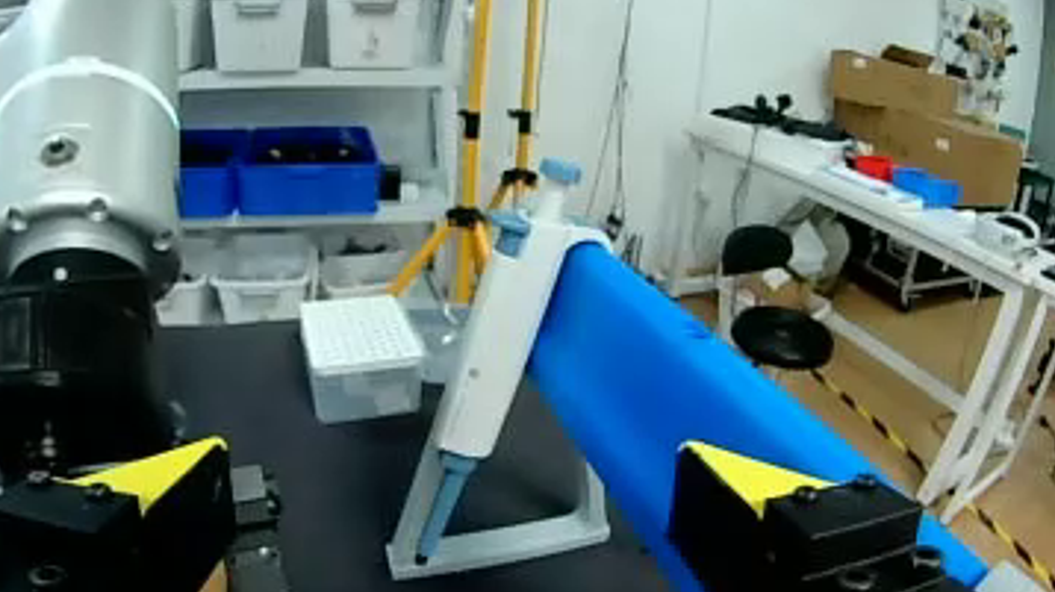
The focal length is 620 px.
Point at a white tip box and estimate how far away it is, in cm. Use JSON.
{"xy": [355, 351], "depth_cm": 55.7}
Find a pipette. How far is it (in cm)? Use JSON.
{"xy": [487, 351], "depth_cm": 27.1}
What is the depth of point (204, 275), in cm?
197.7
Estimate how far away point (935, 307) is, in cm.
253.7
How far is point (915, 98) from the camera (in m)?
2.610
